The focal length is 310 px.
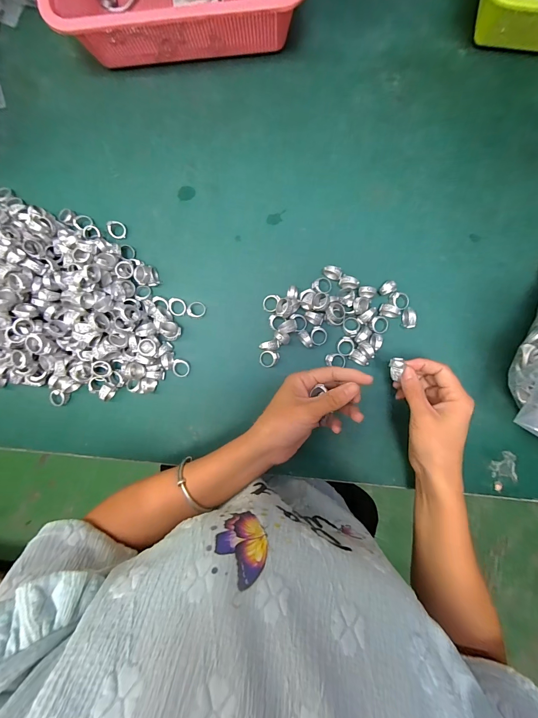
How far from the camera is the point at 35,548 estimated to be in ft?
0.918

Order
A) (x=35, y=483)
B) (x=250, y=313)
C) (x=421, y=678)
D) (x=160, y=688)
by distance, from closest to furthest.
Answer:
(x=160, y=688)
(x=421, y=678)
(x=250, y=313)
(x=35, y=483)

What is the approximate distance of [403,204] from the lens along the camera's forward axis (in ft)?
1.292

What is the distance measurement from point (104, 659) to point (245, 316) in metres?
0.314

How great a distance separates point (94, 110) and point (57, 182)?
0.363ft

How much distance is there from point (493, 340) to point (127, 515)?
0.453 m

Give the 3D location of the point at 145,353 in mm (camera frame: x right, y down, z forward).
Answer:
(-144, -6, 366)

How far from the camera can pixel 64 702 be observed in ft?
0.481

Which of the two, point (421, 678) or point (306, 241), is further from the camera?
point (306, 241)

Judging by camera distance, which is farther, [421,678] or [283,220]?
[283,220]

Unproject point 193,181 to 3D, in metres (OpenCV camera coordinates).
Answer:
(-0.099, -0.232, 0.410)

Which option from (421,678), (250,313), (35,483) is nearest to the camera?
(421,678)

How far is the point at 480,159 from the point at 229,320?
0.376 meters

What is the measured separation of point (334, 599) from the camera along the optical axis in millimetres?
200

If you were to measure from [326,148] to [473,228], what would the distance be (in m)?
0.210

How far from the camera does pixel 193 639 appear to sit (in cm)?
17.0

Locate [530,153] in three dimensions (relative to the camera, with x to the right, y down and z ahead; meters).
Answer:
(0.330, -0.259, 0.395)

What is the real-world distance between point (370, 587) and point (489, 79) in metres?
0.582

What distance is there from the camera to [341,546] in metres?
0.237

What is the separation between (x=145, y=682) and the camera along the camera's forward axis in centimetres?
15.7

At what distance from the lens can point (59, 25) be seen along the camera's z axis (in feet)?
1.138

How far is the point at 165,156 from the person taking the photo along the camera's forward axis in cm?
41.4

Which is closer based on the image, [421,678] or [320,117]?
[421,678]
